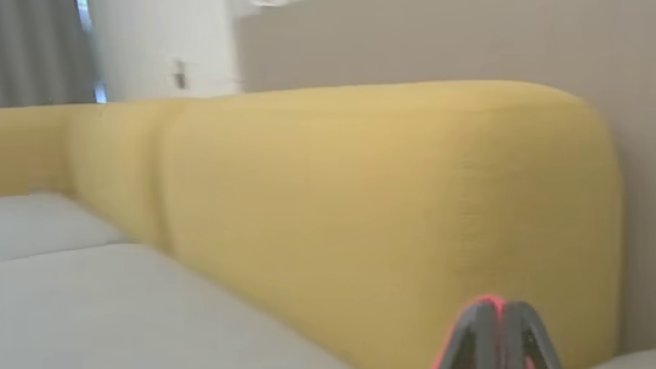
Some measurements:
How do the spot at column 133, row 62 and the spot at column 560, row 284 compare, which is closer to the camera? the spot at column 560, row 284
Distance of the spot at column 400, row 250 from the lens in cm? about 68.9 centimeters
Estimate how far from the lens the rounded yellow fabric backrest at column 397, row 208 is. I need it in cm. about 68.8 centimeters
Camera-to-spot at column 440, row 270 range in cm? about 64.1 centimeters
